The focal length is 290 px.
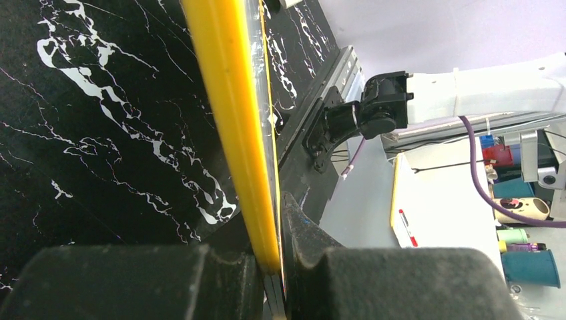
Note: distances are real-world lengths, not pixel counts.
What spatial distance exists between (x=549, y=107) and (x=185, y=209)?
1.515 feet

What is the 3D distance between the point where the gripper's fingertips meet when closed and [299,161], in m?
0.294

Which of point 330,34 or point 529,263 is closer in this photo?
point 330,34

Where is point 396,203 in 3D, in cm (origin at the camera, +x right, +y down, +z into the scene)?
(32.1, 11.1, 78.0)

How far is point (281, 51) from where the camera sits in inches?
17.89

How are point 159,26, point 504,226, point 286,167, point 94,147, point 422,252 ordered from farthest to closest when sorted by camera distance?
point 504,226
point 286,167
point 159,26
point 94,147
point 422,252

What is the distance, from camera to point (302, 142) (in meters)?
0.456

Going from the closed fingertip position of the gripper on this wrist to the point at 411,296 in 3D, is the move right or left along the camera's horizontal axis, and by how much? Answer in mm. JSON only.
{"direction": "right", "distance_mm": 16}

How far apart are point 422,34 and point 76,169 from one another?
0.702m

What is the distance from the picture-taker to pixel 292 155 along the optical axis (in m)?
0.430

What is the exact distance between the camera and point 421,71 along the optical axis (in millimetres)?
691

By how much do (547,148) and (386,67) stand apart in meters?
0.422

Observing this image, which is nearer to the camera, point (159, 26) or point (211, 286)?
point (211, 286)

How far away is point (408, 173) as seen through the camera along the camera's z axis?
3.081 ft

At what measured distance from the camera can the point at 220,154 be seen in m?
0.317

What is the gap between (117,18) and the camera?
245 millimetres

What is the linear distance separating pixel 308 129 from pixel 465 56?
440mm

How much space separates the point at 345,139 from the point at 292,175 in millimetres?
144

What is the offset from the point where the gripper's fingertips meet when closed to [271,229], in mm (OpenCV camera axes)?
(1, -1, -79)

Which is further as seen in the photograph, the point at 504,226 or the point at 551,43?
the point at 504,226

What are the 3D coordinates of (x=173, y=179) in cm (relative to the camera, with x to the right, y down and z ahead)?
(-9.6, 1.5, 26.4)

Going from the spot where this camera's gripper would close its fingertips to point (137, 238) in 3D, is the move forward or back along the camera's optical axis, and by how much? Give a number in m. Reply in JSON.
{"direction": "forward", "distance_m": 0.080}

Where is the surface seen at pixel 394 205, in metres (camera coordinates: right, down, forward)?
(0.313, 0.113, 0.770)

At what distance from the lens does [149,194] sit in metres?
0.244

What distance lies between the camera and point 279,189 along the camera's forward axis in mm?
393

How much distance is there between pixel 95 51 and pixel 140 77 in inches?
1.50

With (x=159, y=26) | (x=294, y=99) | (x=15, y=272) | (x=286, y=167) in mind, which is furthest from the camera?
(x=294, y=99)
